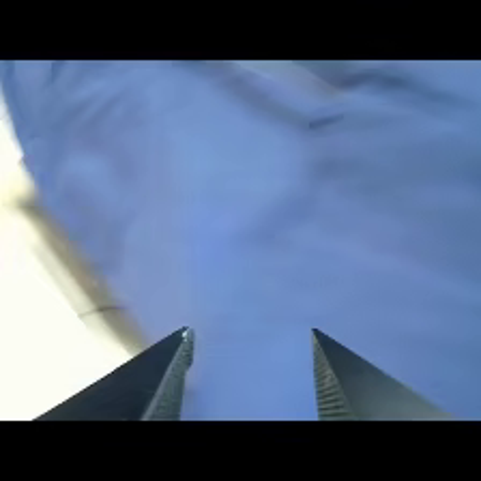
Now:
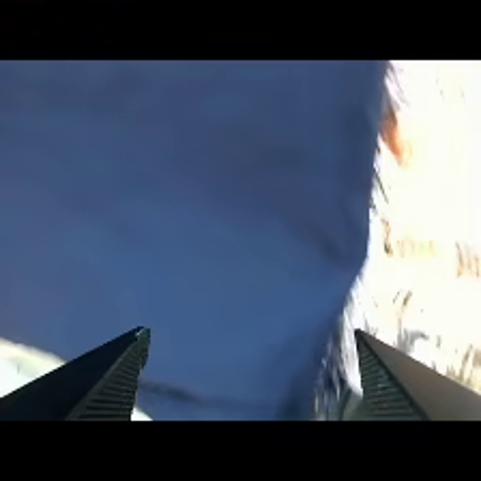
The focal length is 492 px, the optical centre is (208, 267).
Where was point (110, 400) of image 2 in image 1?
on the gripper
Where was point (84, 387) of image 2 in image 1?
on the gripper
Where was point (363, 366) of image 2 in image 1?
on the gripper
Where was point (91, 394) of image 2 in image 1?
on the gripper
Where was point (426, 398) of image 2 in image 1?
on the gripper
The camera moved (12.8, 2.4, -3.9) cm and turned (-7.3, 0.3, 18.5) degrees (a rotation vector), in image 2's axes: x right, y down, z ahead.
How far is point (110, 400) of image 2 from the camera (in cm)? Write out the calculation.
Same point in image 1: it moves with the camera, so can't triangulate
Estimated depth ≈ 13.6 cm
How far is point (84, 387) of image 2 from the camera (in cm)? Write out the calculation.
Same point in image 1: it moves with the camera, so can't triangulate
Estimated depth ≈ 12.0 cm
